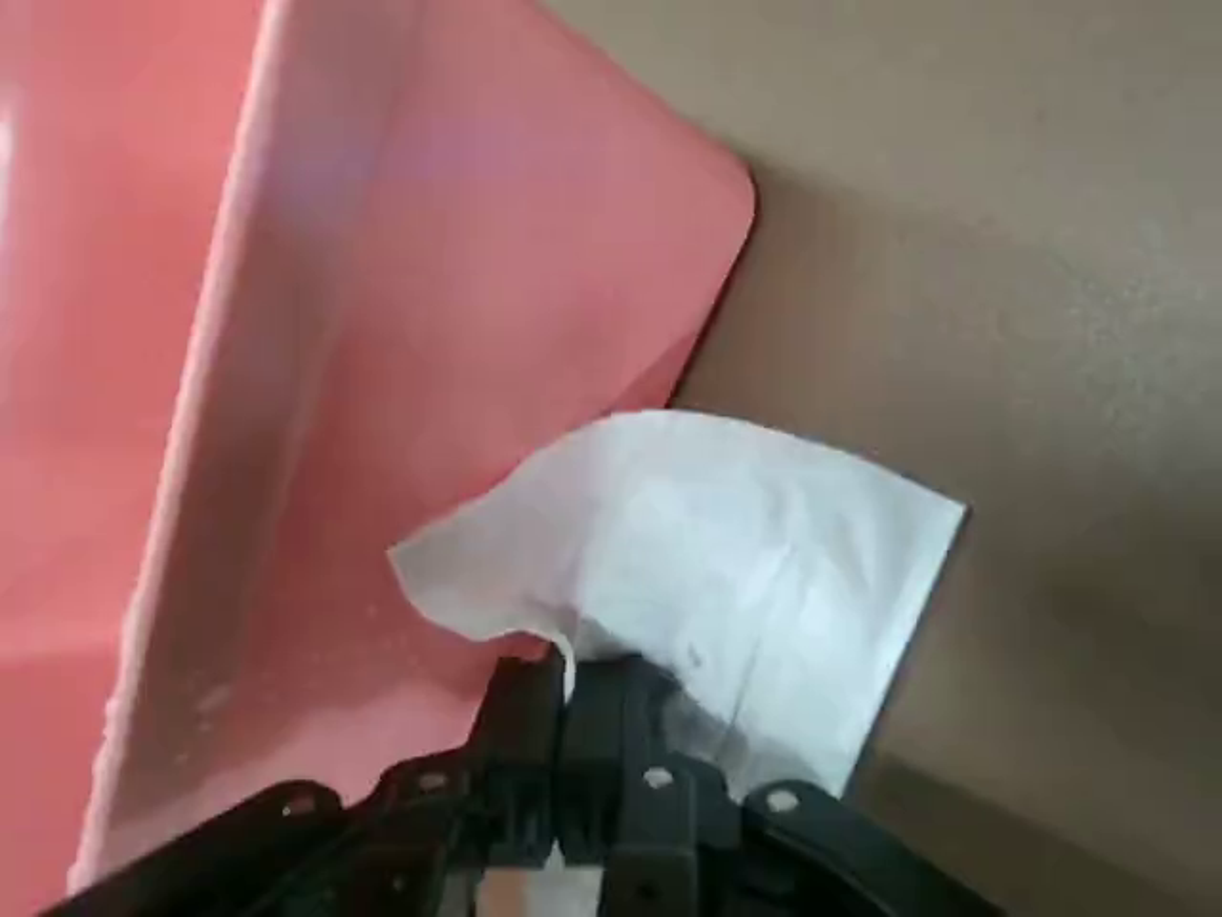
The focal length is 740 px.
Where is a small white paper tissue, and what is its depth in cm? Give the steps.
Pixel: (757, 558)
Edges: (494, 490), (892, 670)
Size in pixels = sqrt((892 - 494)^2 + (670 - 490)^2) = 437 px
True size: about 8.1 cm
Depth = focal length * true size / size in pixels = 740 * 8.1 / 437 = 13.7 cm
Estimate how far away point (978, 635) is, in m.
0.13
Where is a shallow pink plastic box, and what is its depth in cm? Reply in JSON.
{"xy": [337, 253], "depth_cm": 9.2}
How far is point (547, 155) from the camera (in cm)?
10.7
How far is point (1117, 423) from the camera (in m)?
0.11
